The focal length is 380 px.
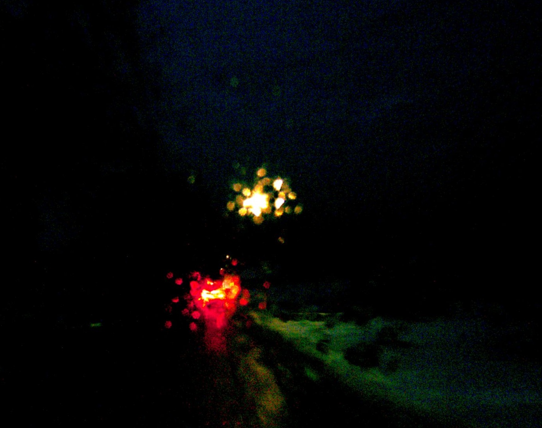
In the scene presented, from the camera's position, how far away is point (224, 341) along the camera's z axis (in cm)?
1053

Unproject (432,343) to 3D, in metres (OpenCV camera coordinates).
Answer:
(3.75, 2.98, 9.18)

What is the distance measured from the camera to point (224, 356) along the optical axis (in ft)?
26.0

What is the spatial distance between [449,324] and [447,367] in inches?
270

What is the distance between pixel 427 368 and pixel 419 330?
17.9ft

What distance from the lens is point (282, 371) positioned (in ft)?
22.1

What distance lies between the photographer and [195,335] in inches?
460

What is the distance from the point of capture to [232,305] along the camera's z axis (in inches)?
2771

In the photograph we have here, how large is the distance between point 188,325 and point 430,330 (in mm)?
8688

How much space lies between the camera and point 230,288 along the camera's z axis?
70896 mm

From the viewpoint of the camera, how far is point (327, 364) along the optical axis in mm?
7080

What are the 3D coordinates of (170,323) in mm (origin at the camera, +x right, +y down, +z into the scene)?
(-4476, 4786, 16325)

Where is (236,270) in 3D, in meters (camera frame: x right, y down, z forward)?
(-6.35, 10.33, 71.58)

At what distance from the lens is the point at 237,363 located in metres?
7.35

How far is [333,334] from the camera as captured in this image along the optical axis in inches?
447

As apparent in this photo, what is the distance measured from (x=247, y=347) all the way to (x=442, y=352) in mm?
4260

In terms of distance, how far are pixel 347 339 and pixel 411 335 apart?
170cm

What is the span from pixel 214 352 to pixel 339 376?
138 inches
